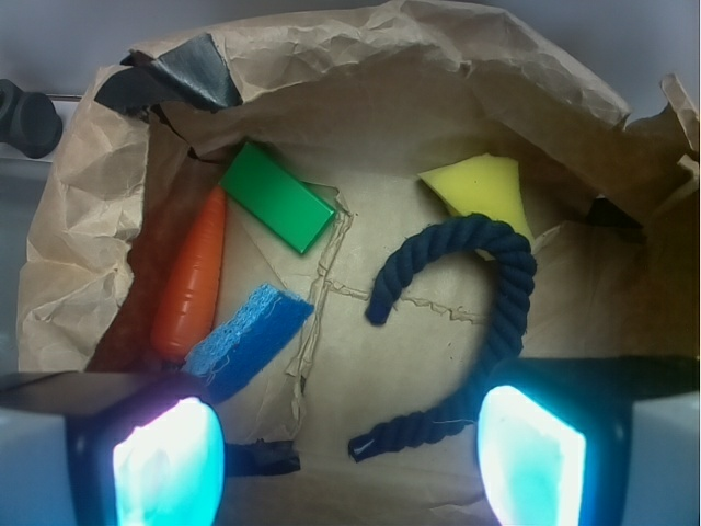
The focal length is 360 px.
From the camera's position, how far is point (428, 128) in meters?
0.186

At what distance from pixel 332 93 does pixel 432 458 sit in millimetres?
197

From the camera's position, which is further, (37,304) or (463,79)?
(463,79)

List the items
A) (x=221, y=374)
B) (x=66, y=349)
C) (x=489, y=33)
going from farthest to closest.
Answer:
(x=221, y=374) → (x=489, y=33) → (x=66, y=349)

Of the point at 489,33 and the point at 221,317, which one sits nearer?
the point at 489,33

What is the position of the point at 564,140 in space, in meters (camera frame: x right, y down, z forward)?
(0.095, -0.052, 0.143)

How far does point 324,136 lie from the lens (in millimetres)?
203

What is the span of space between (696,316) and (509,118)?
0.338 feet

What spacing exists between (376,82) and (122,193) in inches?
4.36

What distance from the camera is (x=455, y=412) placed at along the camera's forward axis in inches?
7.56

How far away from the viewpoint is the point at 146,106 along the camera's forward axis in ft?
0.333

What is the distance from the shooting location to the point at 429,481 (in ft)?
0.636

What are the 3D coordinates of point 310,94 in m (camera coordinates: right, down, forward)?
(-0.011, -0.083, 0.170)

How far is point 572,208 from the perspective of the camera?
0.203 meters

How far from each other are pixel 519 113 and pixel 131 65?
0.460ft

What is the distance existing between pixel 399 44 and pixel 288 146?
0.348ft

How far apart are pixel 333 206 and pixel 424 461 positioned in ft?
0.498

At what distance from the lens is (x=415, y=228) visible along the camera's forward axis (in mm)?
211

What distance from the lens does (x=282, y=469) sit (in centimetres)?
19.3

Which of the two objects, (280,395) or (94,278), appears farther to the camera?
(280,395)

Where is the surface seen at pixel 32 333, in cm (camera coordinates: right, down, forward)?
(-8.2, 1.8, 9.3)

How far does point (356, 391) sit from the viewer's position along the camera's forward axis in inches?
7.94

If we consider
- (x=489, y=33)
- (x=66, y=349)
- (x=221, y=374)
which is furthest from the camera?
(x=221, y=374)
